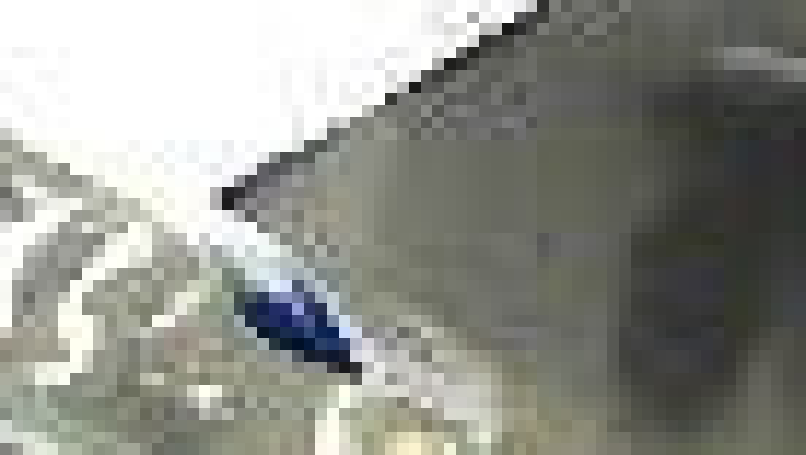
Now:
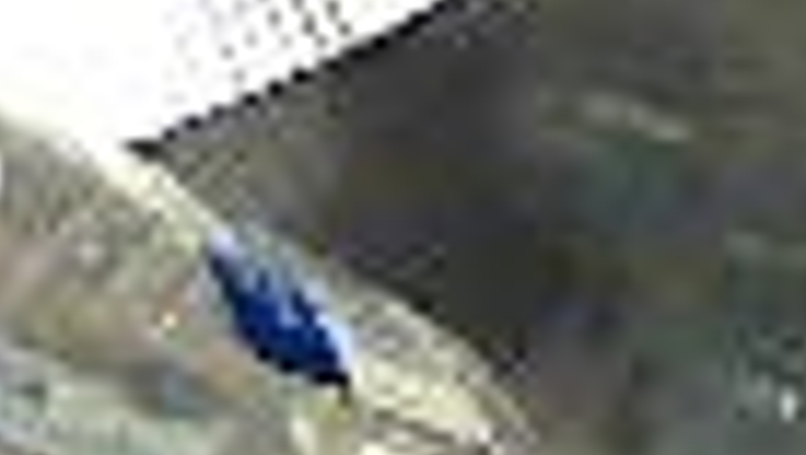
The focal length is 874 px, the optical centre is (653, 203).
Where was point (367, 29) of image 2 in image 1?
[496, 19]
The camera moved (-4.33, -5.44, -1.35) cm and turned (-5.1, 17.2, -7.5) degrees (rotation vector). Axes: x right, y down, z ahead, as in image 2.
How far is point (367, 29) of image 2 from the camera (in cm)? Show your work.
Match in image 1: (496, 19)
Lens distortion: too large to triangulate
Estimated depth ~ 34.6 cm
